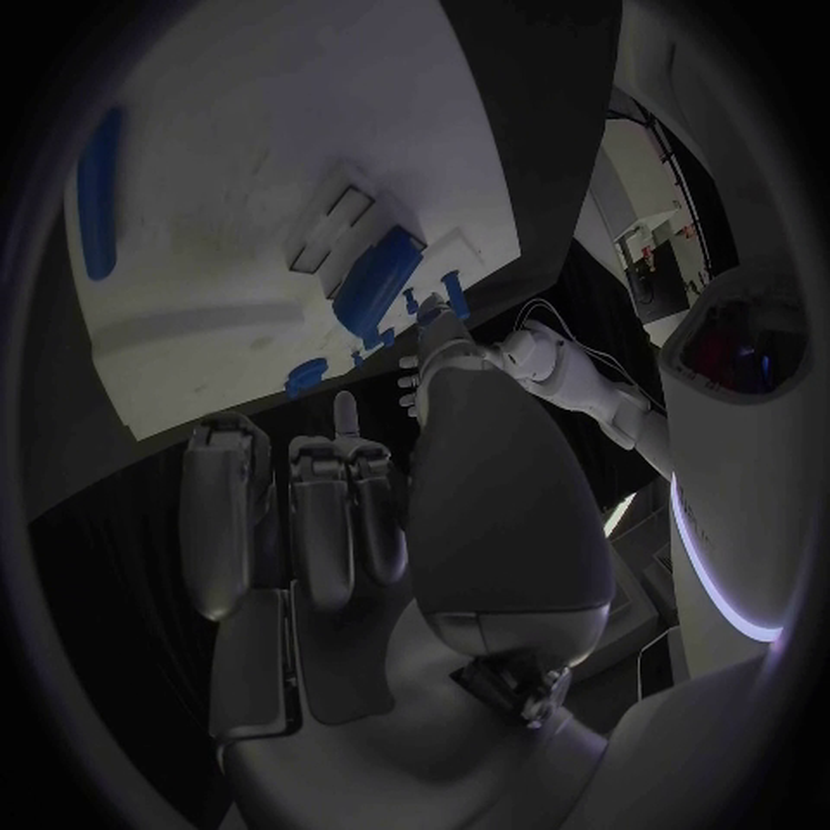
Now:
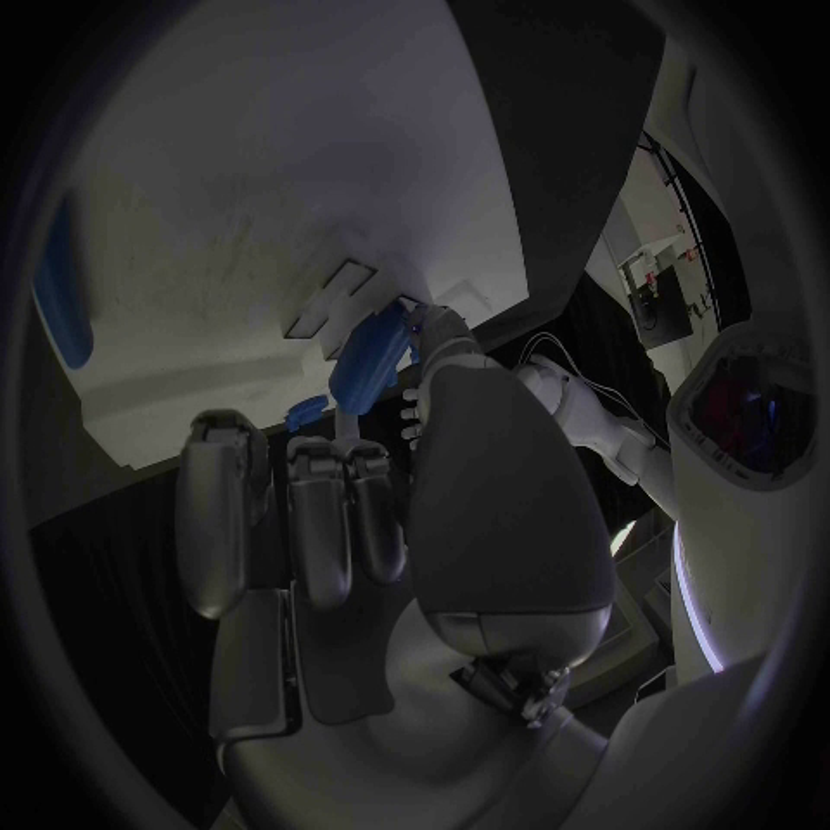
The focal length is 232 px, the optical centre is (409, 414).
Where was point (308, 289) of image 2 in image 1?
[313, 220]
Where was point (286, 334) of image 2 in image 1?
[291, 266]
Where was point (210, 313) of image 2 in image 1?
[222, 245]
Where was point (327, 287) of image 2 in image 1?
[330, 215]
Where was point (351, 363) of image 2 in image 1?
[350, 301]
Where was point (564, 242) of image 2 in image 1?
[551, 196]
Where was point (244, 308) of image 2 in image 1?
[254, 242]
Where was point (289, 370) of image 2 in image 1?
[291, 316]
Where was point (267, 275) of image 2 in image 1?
[276, 208]
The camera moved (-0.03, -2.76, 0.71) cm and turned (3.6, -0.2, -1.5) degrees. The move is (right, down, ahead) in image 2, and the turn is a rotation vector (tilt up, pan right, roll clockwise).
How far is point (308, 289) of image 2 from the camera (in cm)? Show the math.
In image 1: (313, 220)
Lens distortion: too large to triangulate
Estimated depth ≈ 9.2 cm
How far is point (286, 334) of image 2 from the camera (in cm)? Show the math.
In image 1: (291, 266)
Lens distortion: too large to triangulate
Estimated depth ≈ 10.8 cm
